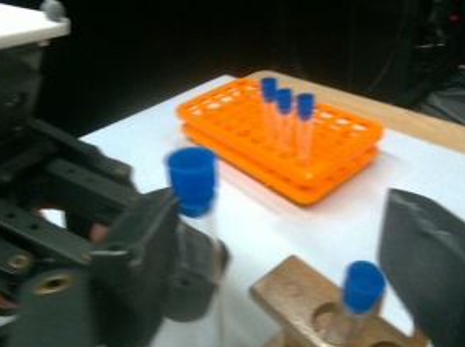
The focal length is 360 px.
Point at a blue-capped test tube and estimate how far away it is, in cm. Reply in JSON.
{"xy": [305, 98], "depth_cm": 29.9}
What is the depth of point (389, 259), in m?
0.091
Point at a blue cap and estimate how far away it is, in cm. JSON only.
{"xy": [193, 158], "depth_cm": 11.2}
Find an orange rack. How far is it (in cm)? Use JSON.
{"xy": [222, 116], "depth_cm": 44.2}
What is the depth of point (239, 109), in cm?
44.9
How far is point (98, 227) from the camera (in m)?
0.172
